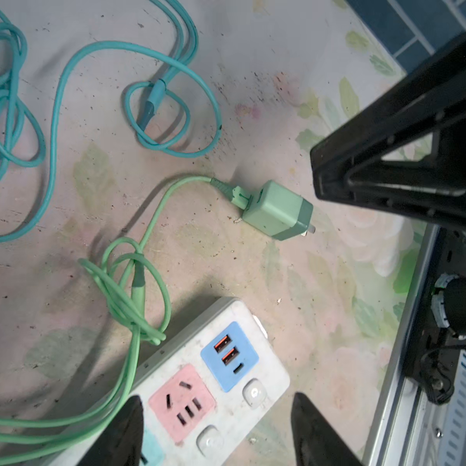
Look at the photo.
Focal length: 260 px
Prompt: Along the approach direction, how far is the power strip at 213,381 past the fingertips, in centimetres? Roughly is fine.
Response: Something like 6 cm.

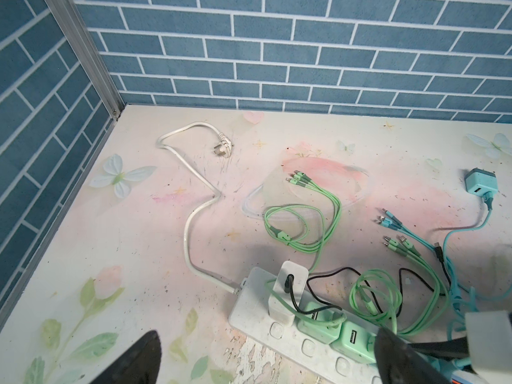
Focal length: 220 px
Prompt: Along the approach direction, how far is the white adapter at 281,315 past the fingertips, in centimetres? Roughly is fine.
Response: Something like 11 cm.

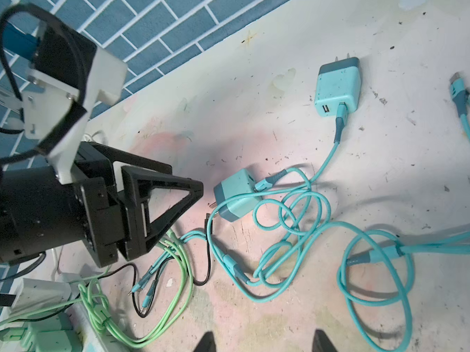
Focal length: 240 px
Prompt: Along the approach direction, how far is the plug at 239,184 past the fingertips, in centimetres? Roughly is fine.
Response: Something like 18 cm.

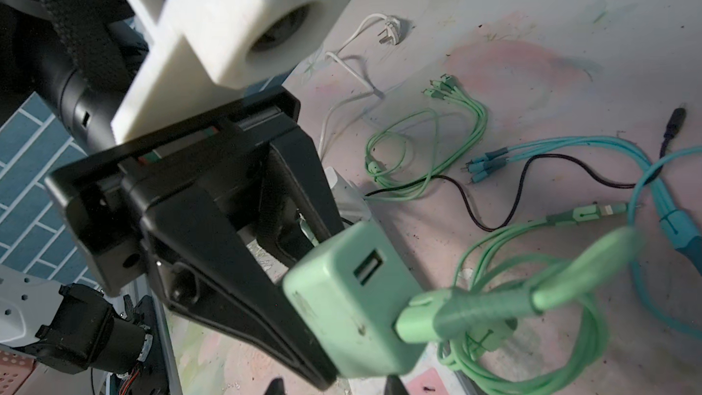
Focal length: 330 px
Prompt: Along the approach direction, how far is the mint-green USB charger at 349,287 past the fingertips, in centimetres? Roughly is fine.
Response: Something like 1 cm.

